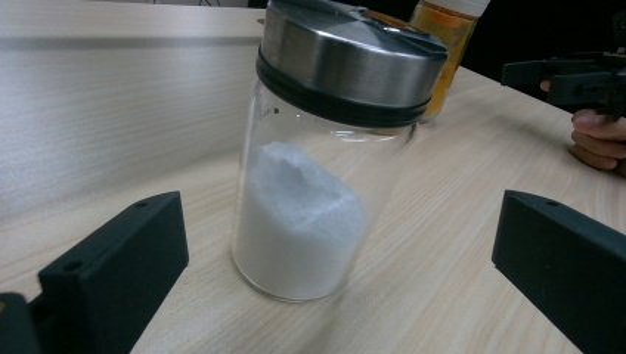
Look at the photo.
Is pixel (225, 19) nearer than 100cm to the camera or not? Yes
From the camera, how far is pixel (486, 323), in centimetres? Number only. 19.3
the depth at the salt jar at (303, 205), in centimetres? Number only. 13.3
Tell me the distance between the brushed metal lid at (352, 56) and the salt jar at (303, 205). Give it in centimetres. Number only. 6.2
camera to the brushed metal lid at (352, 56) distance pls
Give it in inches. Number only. 3.9
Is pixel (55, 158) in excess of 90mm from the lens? Yes
